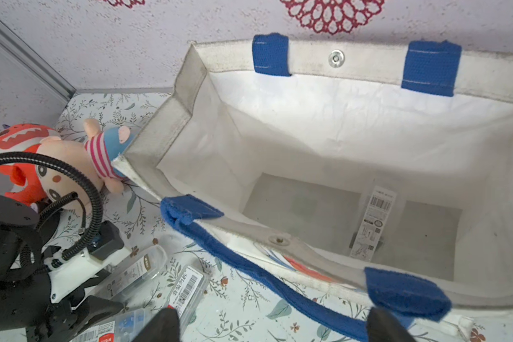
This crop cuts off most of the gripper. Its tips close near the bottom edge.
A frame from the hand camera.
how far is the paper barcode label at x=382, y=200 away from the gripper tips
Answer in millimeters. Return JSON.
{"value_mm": 250}
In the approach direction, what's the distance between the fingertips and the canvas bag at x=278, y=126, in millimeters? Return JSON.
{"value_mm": 242}
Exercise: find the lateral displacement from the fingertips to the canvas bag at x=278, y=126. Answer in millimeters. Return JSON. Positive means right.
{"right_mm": 3}
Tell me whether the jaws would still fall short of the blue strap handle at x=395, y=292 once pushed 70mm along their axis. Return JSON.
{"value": false}
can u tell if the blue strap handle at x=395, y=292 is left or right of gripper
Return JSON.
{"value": "right"}
